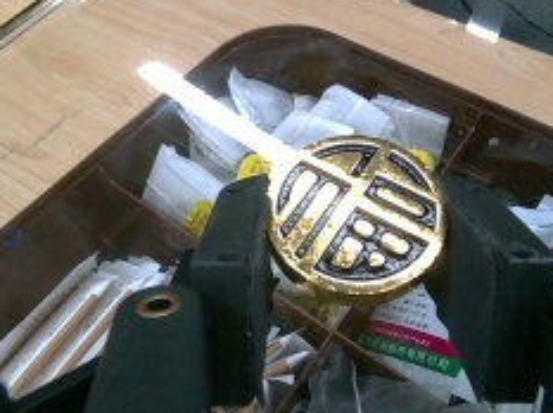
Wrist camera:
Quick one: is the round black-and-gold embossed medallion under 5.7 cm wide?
Yes.
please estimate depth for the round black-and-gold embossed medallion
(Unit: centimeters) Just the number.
9.1
